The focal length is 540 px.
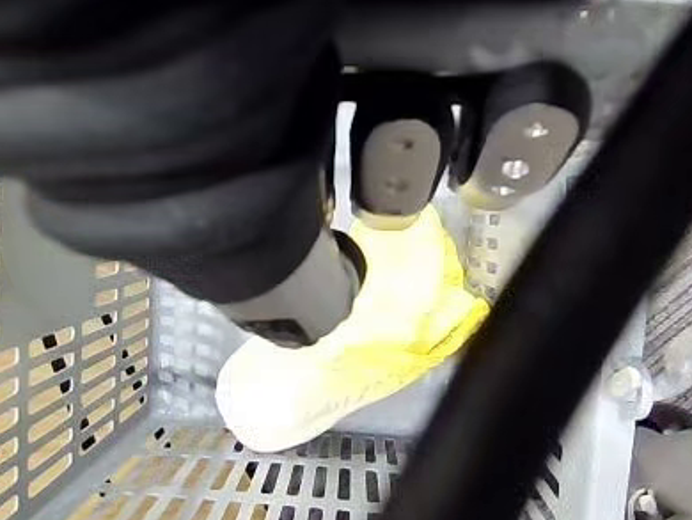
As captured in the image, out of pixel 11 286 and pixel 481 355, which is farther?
pixel 11 286

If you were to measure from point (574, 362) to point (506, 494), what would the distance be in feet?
0.06

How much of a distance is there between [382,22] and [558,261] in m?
0.04

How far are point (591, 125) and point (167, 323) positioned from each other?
1.164 ft

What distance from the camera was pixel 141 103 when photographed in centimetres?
5.1

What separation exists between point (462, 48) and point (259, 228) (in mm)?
43

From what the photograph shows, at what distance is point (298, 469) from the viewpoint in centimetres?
34.0

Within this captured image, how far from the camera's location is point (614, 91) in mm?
86

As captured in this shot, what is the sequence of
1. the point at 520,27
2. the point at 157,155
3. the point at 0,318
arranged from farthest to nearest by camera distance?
1. the point at 0,318
2. the point at 520,27
3. the point at 157,155

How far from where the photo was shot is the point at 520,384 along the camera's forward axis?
6.3 cm

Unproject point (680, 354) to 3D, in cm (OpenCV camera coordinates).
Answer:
(11.9, 3.3, 20.3)

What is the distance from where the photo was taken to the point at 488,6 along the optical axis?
8.0 centimetres

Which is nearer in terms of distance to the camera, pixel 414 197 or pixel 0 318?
pixel 414 197

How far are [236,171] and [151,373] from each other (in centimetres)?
35.8

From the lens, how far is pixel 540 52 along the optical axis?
0.08 meters

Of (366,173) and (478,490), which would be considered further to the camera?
(366,173)

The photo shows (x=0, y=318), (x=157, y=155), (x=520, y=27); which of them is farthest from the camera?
(x=0, y=318)

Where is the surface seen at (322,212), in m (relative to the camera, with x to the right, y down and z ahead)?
(-0.004, -0.007, 0.082)

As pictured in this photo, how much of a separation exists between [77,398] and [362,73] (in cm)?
28.6

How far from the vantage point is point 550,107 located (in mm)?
84

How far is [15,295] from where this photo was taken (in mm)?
247

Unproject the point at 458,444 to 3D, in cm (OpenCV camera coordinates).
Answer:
(1.3, 2.2, 6.5)

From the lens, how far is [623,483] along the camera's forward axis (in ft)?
0.63
